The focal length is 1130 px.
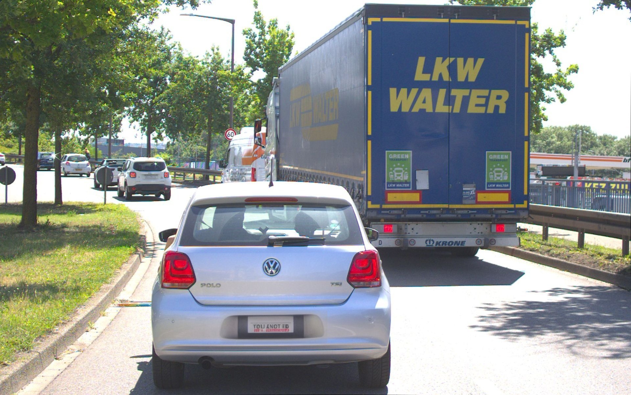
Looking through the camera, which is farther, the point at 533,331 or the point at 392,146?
the point at 392,146

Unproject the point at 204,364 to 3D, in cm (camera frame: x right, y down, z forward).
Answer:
(-70, 109, 725)

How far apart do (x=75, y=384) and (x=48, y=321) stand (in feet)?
6.03

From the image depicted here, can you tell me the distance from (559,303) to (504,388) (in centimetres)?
526

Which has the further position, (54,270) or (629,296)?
(54,270)

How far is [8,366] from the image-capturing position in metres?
7.90

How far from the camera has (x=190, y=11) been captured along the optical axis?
903 inches

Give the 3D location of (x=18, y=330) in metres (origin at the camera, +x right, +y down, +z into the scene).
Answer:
(-2.49, 1.14, 9.48)

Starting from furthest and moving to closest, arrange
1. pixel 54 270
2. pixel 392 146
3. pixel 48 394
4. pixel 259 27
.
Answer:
pixel 259 27 → pixel 392 146 → pixel 54 270 → pixel 48 394

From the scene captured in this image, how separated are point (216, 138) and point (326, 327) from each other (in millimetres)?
57293

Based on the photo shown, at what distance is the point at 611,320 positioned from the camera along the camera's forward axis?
1180cm

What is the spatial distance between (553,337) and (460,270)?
6.92m

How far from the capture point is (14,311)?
1108cm

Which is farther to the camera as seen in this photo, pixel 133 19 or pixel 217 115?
pixel 217 115

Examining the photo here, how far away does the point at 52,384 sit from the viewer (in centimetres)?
827

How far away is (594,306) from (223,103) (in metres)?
48.1

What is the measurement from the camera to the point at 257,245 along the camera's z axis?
28.2 ft

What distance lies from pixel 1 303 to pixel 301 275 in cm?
553

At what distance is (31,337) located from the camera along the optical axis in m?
9.14

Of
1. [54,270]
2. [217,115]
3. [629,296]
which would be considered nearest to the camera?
[629,296]

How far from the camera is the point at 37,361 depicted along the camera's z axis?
8.32 metres

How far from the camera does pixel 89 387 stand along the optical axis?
8.03 meters

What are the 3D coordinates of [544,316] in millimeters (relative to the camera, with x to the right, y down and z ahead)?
(2465, 1303, 12027)
